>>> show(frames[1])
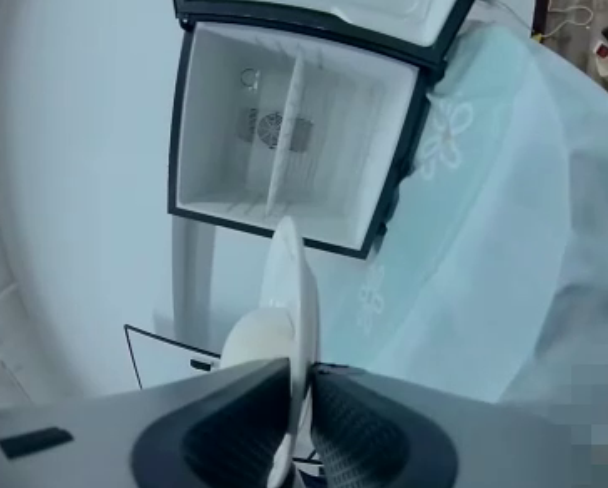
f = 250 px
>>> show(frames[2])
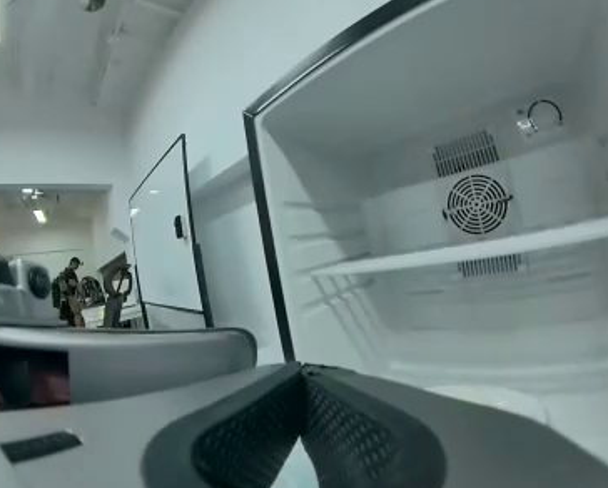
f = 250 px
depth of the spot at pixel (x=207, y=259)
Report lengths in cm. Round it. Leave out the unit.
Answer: 153
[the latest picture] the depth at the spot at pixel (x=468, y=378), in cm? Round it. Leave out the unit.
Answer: 30
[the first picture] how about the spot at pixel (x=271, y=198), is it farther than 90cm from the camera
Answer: no
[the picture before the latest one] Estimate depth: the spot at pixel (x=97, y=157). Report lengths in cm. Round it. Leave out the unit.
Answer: 91
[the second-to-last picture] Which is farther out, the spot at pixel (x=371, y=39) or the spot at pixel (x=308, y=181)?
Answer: spot at pixel (x=308, y=181)
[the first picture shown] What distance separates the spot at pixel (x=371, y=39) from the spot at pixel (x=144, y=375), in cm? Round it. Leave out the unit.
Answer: 187
